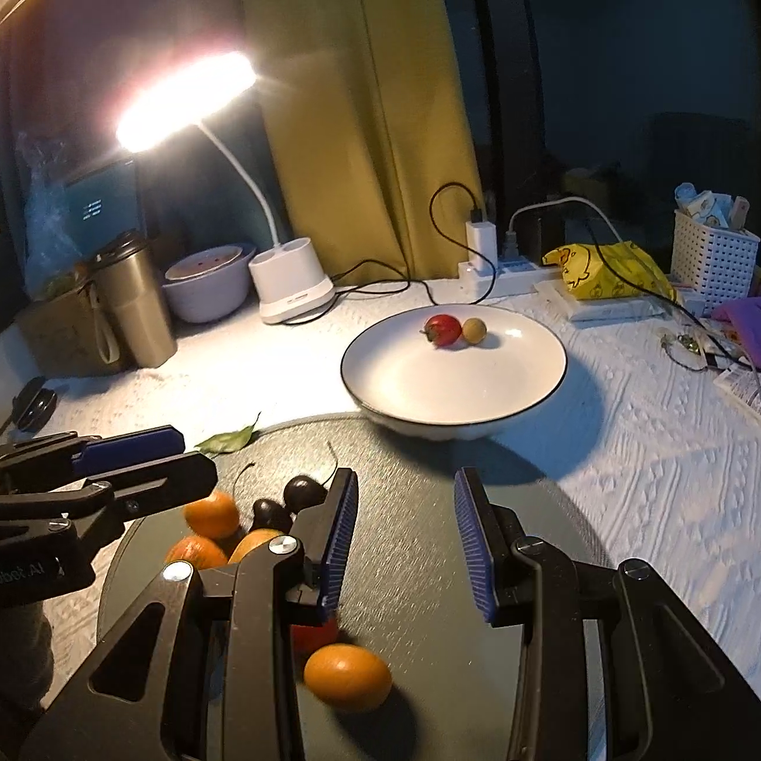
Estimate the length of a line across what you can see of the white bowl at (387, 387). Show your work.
Real size ≈ 17.1 cm
Edges: (340, 374), (566, 369)
Size in the image = √((566 − 340)² + (374 − 369)²) = 226 px
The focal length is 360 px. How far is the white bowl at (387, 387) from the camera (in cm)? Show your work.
Depth = focal length × real size / size in the image = 360 × 17.1 / 226 = 27.2 cm
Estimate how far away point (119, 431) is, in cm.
28.7
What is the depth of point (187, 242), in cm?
49.2
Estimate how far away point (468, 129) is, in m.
0.33
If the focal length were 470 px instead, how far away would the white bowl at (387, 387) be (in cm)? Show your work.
Depth = focal length × real size / size in the image = 470 × 17.1 / 226 = 35.6 cm
